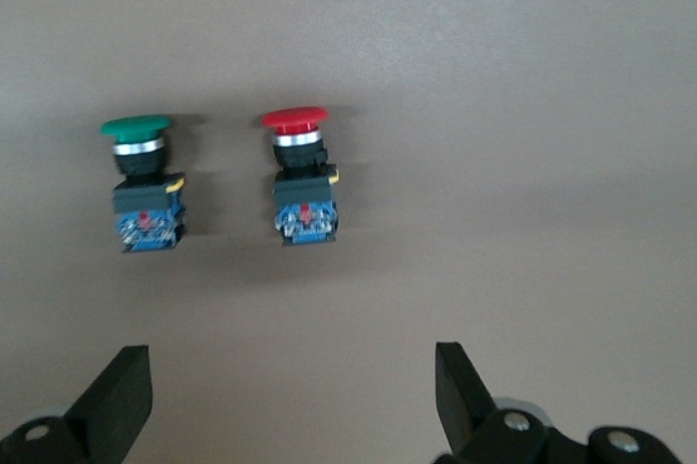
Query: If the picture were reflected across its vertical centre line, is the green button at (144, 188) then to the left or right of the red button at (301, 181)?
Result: Right
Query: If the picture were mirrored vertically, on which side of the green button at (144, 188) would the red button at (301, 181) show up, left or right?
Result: Right
